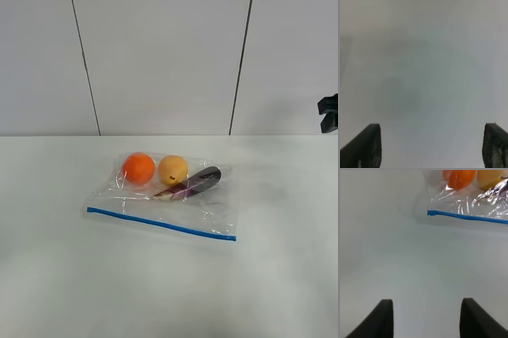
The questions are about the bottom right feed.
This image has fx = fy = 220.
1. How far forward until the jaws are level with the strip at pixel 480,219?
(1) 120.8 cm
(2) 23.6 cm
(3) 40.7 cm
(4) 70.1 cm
(3) 40.7 cm
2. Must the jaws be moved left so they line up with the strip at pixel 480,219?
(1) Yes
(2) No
(2) No
